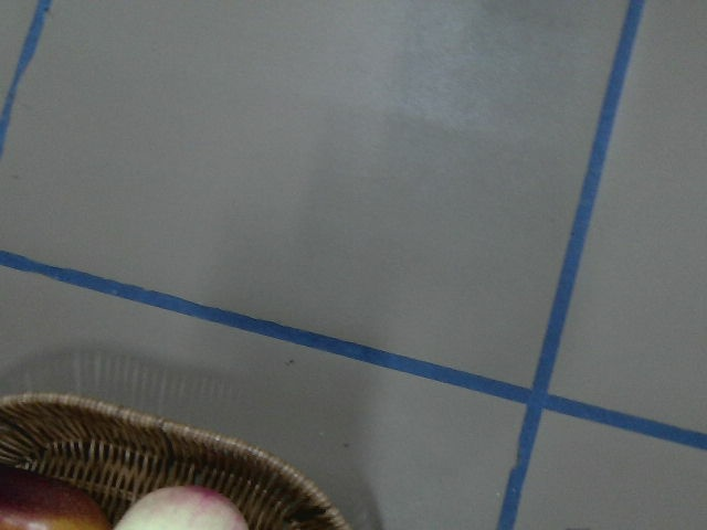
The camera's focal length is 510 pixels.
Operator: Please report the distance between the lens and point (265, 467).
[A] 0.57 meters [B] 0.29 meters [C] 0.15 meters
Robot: B
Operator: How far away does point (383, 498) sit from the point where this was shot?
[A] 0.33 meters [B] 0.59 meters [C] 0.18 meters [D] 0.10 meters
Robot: A
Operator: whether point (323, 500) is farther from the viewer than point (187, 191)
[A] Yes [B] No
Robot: B
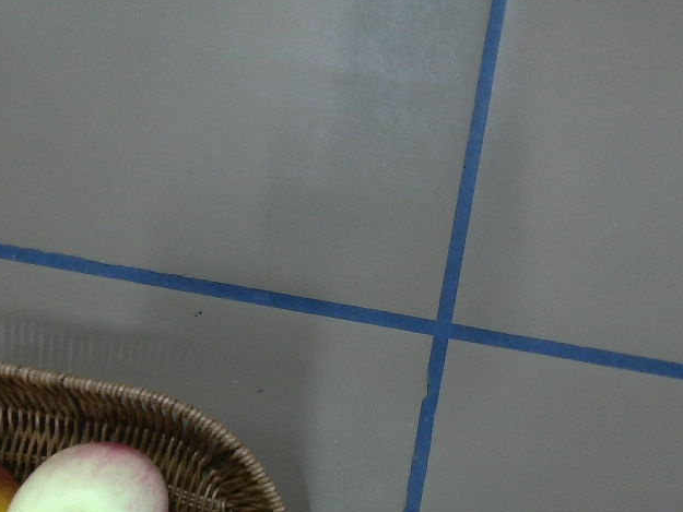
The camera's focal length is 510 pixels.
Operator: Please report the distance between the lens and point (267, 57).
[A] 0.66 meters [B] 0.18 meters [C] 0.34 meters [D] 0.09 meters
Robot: C
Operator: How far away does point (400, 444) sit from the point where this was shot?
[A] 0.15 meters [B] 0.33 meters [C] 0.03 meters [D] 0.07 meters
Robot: B
